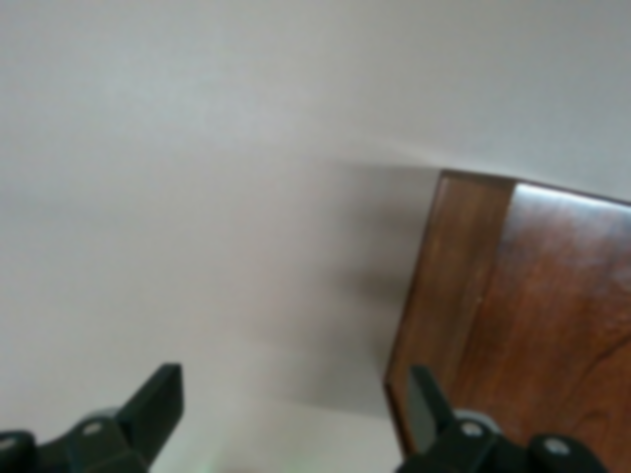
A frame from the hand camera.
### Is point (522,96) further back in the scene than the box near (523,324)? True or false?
True

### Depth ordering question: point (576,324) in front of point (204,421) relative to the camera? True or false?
True

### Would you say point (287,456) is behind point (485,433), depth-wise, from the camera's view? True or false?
True

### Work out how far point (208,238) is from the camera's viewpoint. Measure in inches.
22.0

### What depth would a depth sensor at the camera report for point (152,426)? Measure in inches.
5.0

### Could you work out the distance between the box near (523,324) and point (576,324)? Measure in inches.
2.0

